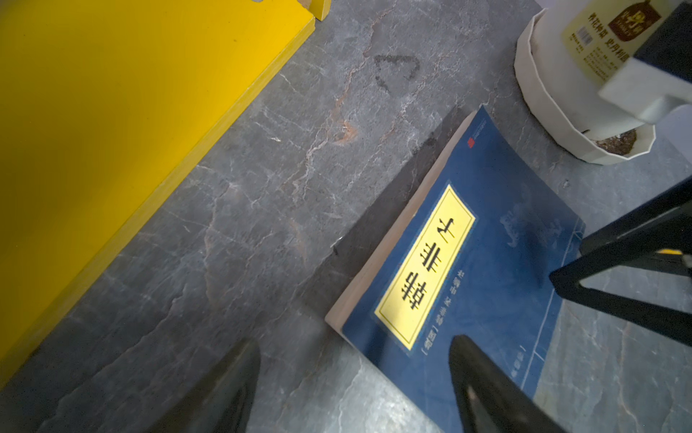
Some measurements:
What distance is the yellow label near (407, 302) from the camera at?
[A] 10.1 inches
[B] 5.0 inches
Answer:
B
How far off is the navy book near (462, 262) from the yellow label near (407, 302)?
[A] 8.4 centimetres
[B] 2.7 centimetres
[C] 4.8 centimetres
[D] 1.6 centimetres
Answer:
C
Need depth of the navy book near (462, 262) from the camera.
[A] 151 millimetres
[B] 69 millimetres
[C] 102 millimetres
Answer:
A
